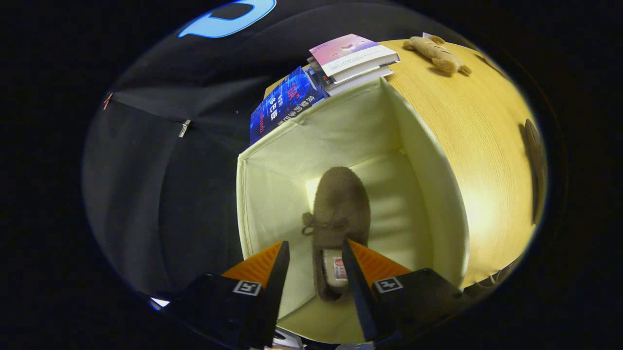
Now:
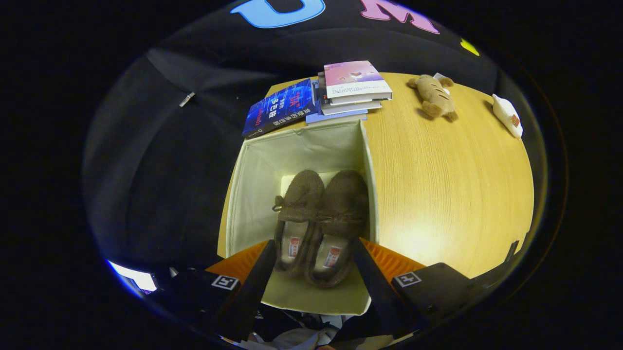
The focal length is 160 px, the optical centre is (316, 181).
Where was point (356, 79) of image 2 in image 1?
[351, 51]
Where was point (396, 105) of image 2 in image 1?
[406, 68]
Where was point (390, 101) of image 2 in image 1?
[398, 66]
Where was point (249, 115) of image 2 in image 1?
[252, 125]
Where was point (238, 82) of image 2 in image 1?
[231, 96]
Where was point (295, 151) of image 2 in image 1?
[309, 148]
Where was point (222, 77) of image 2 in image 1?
[212, 96]
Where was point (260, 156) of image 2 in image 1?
[267, 168]
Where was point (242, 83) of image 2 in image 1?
[235, 96]
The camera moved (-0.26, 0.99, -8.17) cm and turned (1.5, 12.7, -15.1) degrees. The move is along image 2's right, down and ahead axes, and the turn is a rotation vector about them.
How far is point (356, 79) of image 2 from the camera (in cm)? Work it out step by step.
In image 1: (351, 51)
Lens distortion: too large to triangulate
Estimated depth ≈ 34.2 cm
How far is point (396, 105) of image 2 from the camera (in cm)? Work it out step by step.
In image 1: (406, 68)
Lens distortion: too large to triangulate
Estimated depth ≈ 38.3 cm
